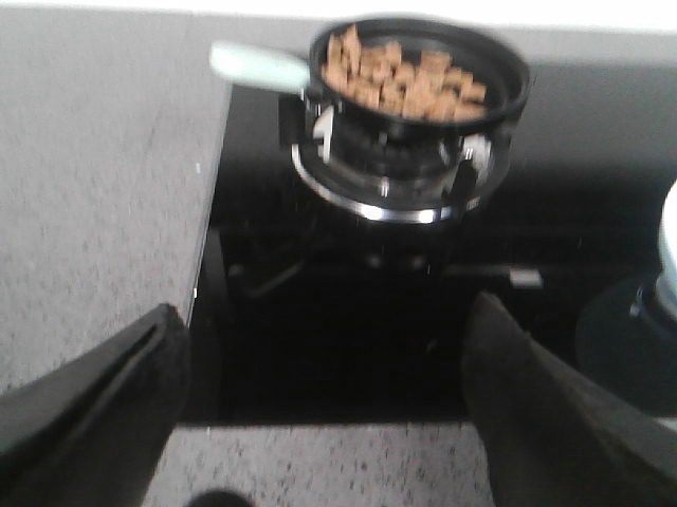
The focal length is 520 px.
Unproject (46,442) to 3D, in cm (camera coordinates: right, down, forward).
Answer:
(-3.6, 2.6, 6.5)

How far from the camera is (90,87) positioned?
0.49 meters

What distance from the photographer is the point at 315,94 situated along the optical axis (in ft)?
1.25

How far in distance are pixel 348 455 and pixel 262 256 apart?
0.14 m

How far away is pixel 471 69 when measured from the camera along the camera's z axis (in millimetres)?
425

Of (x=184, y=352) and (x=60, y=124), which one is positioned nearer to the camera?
(x=184, y=352)

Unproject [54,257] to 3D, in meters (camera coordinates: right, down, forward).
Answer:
(-0.191, 0.018, 0.350)

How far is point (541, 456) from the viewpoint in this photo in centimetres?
8.5

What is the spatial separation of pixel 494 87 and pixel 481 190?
8.0 centimetres

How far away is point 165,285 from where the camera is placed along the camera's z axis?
1.111 ft

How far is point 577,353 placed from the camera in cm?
31.7

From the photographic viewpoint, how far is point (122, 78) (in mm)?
508

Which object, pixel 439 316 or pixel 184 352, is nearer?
pixel 184 352

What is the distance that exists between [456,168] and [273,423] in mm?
220

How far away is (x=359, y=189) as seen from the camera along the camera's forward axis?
0.39 metres

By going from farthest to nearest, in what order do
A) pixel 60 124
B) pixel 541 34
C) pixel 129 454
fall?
1. pixel 541 34
2. pixel 60 124
3. pixel 129 454

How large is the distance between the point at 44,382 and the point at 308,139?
0.35 metres

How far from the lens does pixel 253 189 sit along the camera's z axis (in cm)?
40.3

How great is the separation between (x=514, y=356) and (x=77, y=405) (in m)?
0.07

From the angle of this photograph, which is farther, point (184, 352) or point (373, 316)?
point (373, 316)

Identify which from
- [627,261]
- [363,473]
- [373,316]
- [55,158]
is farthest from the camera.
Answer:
[55,158]

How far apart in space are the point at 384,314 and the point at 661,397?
0.17m

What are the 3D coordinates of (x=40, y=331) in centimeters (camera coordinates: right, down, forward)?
(-17.8, 6.0, 31.2)
